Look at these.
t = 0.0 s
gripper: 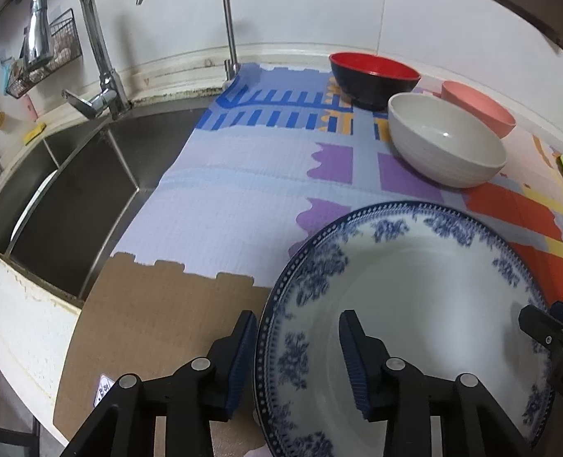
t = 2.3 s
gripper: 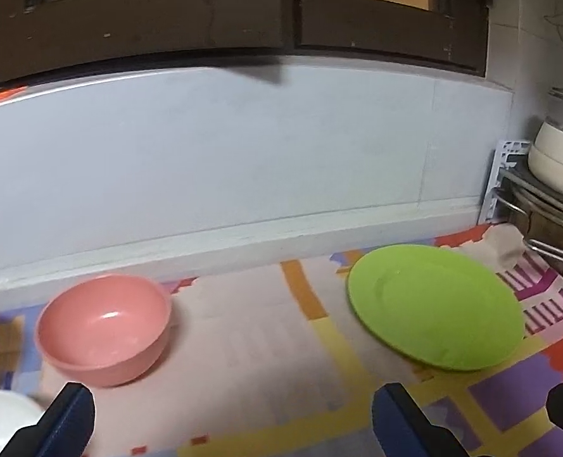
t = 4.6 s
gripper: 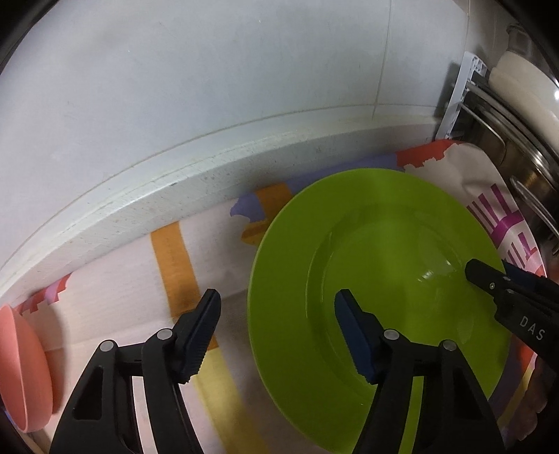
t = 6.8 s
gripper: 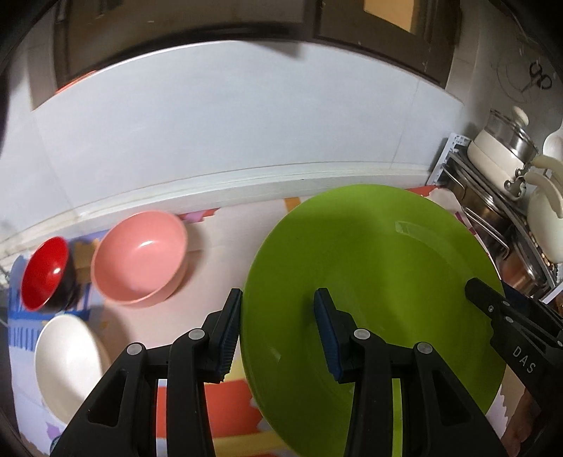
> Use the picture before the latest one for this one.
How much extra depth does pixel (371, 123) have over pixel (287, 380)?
My estimate is 8.4 centimetres.
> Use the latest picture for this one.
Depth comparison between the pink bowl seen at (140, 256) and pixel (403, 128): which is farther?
Farther: pixel (403, 128)
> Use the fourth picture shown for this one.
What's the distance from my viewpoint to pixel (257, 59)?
It's about 18.0 centimetres away.
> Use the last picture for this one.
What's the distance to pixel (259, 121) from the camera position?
It's 24.5 centimetres away.
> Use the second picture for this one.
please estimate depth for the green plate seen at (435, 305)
That's 42.1 centimetres.
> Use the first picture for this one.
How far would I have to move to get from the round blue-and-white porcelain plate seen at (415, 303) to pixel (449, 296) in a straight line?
Approximately 2.7 centimetres.
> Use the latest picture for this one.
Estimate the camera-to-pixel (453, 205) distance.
Pixel (453, 205) sits about 33.5 centimetres away.
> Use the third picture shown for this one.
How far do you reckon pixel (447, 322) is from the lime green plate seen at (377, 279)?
My estimate is 6.7 centimetres.
